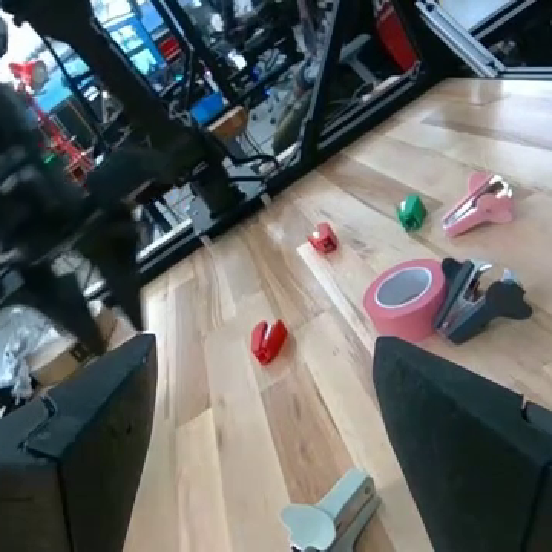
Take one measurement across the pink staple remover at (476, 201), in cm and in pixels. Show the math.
Actual span ≈ 4.5 cm
Edge pixels: (454, 207), (511, 192)
Apparent span = √((511 − 454)² + (207 − 192)²) = 59 px
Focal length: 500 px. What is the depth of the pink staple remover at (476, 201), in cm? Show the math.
Distance = focal length × actual span ÷ apparent span = 500 × 4.5 ÷ 59 = 38.1 cm
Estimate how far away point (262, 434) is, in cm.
35.6
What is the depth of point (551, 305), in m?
0.295
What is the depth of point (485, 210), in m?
0.381
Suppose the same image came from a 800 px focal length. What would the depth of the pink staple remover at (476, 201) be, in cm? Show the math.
Distance = focal length × actual span ÷ apparent span = 800 × 4.5 ÷ 59 = 61.0 cm
